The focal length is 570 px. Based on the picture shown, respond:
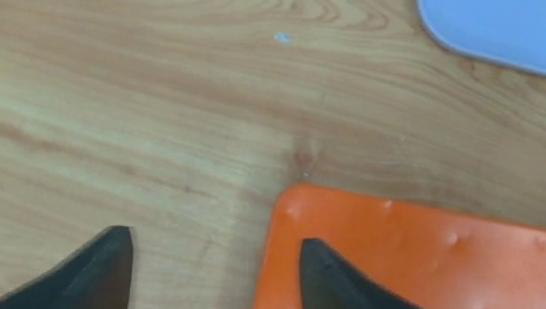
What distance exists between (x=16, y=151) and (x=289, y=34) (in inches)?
7.22

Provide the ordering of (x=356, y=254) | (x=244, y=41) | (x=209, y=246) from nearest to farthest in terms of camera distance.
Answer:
1. (x=356, y=254)
2. (x=209, y=246)
3. (x=244, y=41)

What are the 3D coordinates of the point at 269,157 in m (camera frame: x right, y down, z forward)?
(-0.003, 0.002, 0.337)

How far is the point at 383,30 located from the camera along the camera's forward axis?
349 mm

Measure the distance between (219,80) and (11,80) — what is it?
0.439 feet

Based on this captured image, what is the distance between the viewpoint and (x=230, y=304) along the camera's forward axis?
1.056 feet

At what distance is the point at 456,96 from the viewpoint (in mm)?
342

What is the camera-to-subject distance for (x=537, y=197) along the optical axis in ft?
1.086

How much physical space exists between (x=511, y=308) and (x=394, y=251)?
5.5cm

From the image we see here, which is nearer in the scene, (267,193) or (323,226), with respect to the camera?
(323,226)

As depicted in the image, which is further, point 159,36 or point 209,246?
point 159,36

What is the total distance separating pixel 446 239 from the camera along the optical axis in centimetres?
26.5

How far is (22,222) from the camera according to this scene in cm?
33.1

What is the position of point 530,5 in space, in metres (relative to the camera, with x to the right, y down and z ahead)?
(0.148, -0.086, 0.348)

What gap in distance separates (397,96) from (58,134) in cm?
20.6

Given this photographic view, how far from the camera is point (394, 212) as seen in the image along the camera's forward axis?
0.268m

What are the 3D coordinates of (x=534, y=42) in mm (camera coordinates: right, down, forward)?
(149, -64, 344)

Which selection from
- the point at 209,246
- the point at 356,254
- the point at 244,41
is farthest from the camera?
the point at 244,41

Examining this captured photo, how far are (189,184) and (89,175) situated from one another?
0.062 m

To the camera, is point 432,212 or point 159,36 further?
point 159,36

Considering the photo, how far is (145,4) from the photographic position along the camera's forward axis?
0.354m

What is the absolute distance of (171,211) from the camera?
1.088 ft

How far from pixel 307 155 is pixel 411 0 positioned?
112mm
